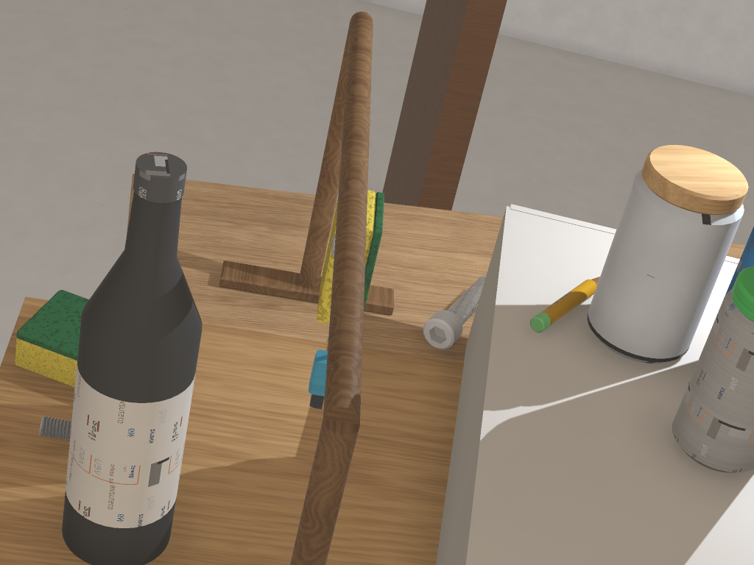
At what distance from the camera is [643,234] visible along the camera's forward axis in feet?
3.123

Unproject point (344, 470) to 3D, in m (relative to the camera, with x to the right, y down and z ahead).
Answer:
(-0.017, 0.096, 0.698)

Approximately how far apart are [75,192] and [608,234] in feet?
6.398

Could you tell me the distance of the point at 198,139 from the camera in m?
3.196

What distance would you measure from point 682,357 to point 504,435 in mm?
191

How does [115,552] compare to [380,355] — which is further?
[380,355]

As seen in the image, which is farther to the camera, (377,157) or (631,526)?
(377,157)

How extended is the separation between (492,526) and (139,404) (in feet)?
0.762

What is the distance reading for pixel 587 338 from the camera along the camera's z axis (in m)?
1.016

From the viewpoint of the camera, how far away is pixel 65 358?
3.507 feet

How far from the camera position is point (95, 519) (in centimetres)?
91.2

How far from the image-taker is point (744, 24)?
3.945m

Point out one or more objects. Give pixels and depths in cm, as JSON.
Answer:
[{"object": "plug", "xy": [318, 379], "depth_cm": 79.3}, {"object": "jar", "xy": [667, 253], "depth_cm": 94.7}]

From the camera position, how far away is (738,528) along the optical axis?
34.33 inches

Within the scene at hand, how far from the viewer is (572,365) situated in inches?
38.77

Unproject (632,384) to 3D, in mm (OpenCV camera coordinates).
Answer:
(184, 73, 980)

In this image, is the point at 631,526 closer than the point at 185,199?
Yes

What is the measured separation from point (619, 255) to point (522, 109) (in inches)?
107.81
